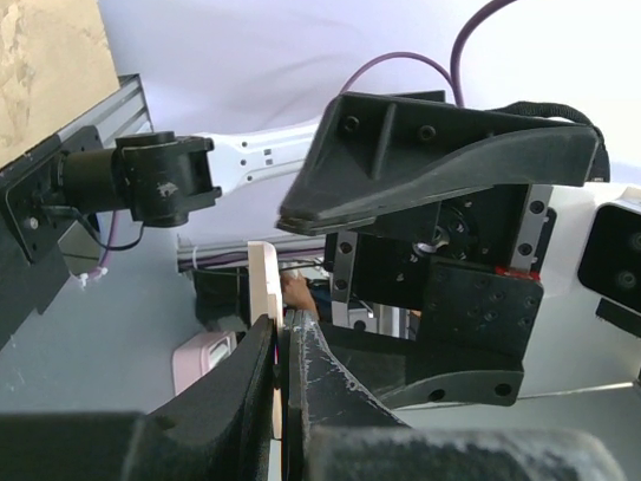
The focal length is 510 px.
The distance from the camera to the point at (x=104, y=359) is 21.9 in.
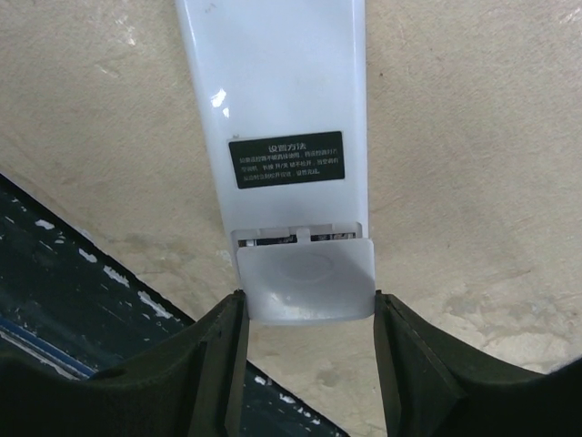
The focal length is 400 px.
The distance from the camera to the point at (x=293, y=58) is 4.5 in.
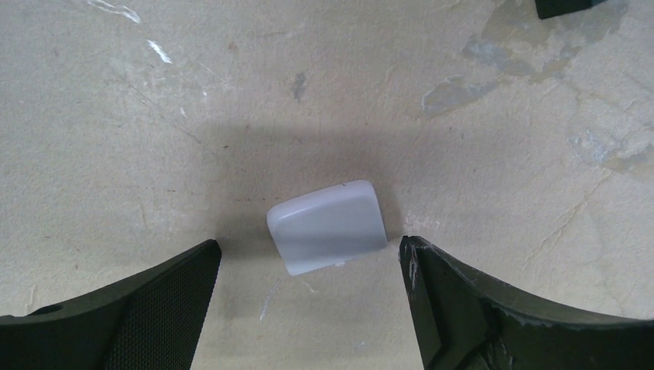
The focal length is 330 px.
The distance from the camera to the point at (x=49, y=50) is 4.7 in.
